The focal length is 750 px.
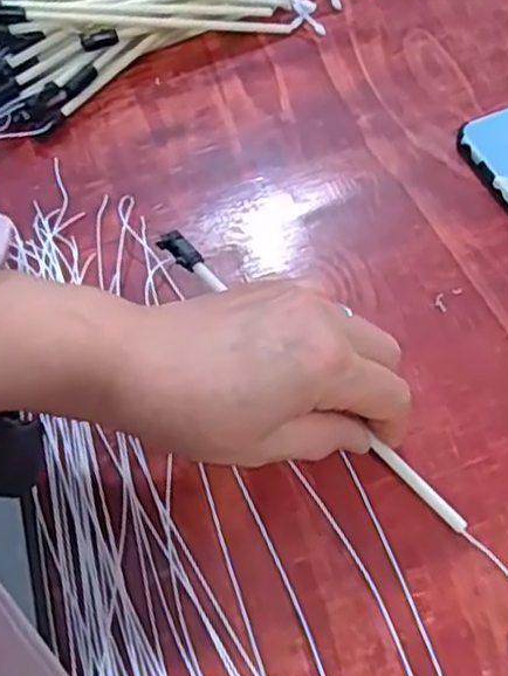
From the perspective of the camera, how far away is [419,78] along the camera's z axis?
1.585ft

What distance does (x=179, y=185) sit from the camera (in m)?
0.45

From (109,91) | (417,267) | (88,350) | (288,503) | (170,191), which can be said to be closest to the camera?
(88,350)

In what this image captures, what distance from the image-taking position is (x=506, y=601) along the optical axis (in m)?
0.31

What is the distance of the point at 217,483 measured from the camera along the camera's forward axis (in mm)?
347

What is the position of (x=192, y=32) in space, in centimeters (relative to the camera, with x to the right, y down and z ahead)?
(-4.3, -21.6, 51.4)

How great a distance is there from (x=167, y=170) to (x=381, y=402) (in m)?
0.23

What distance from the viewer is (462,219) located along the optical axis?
1.374 ft

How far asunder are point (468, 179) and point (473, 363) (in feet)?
0.41

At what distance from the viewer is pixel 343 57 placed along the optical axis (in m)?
0.50

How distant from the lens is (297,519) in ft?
1.11

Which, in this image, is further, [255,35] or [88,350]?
[255,35]

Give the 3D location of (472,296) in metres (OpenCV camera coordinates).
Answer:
(0.116, -0.023, 0.391)

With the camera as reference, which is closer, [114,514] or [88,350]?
[88,350]

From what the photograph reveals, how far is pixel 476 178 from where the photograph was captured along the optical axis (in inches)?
16.98

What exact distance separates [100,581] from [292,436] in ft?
0.35

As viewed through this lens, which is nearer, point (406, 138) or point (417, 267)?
point (417, 267)

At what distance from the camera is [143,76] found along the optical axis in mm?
503

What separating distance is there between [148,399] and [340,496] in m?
0.11

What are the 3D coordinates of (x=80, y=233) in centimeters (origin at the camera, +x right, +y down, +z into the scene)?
(-10.2, -6.2, 43.8)

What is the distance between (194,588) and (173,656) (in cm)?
2.7

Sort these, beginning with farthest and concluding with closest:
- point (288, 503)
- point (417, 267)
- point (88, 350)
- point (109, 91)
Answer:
point (109, 91) → point (417, 267) → point (288, 503) → point (88, 350)

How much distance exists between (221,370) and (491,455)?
144 mm
